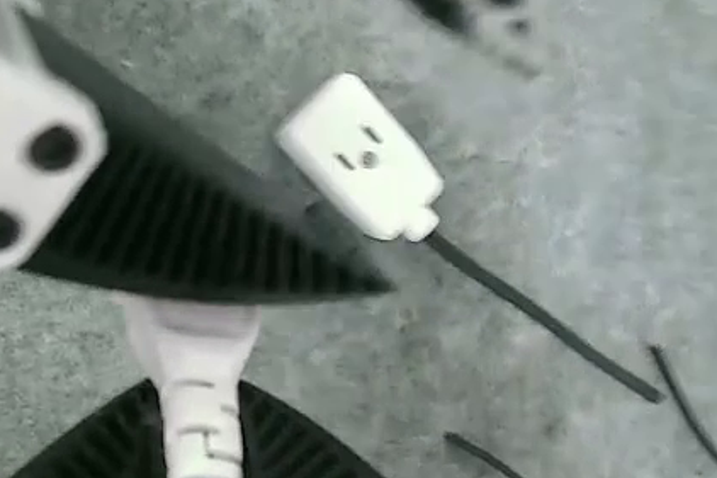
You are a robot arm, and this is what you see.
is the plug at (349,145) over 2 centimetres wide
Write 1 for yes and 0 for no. 1
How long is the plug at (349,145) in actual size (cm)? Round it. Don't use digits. Six centimetres
